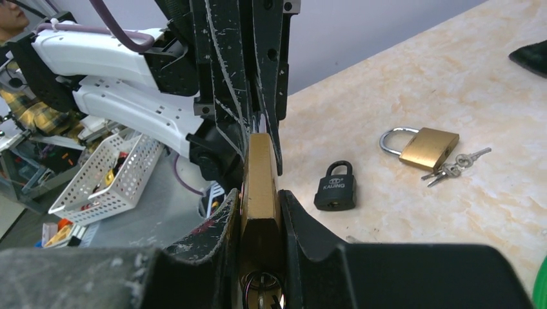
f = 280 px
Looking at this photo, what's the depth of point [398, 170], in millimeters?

396

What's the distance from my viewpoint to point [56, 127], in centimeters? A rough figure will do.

114

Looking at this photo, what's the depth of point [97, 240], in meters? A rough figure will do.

0.64

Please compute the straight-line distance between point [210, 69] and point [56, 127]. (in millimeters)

1268

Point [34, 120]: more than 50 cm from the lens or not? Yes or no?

Yes.

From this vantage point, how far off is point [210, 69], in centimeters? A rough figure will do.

21

